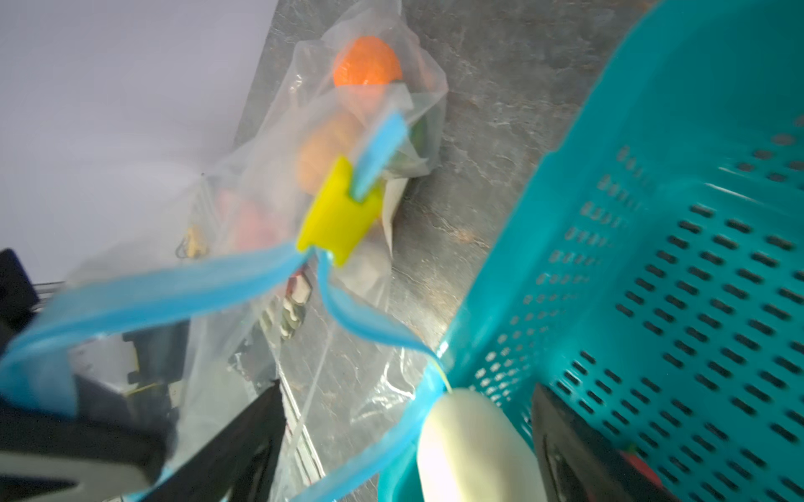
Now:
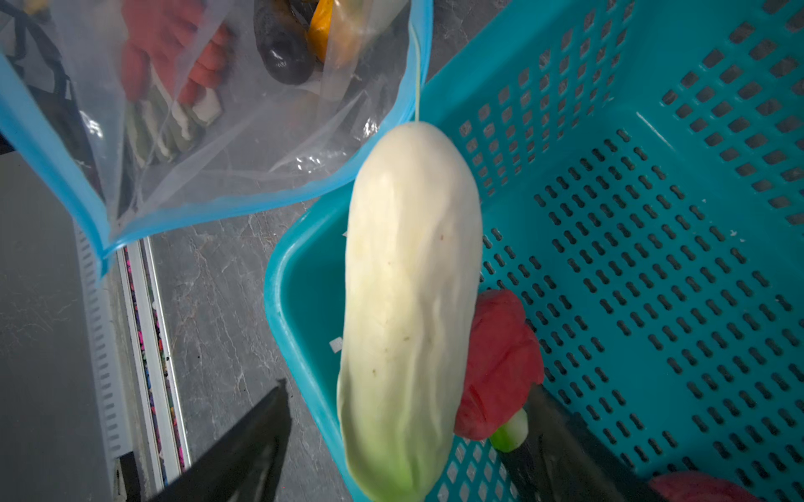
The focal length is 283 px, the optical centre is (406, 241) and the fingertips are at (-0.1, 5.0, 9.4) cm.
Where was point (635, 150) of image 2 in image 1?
[726, 223]
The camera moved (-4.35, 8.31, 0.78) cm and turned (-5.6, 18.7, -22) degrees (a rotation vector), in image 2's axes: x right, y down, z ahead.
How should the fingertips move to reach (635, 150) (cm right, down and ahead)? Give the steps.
Same point in image 1: (726, 223)
Lens distortion: small
Corrected for the turn = (726, 223) rotated by (5.6, -18.7, 22) degrees = (561, 281)
Shift in y = 281 - 150 = 131 px
Pixels from centre = 281 - 241 = 40 px
Depth = (focal length * move down - pixels from centre * move ahead) / shift = (283 * 8.31 - 40 * 0.78) / 131 = (2351.73 - 31.2) / 131 = 2320.53 / 131 = 17.7 cm
Right of the camera ~ 14.3 cm
Down from the camera ~ -5.3 cm
Offset = (right, down, depth) - fingertips = (14.3, -5.3, 17.7) - (-0.1, 5.0, 9.4) = (14.4, -10.3, 8.3) cm
Between the fingers? no
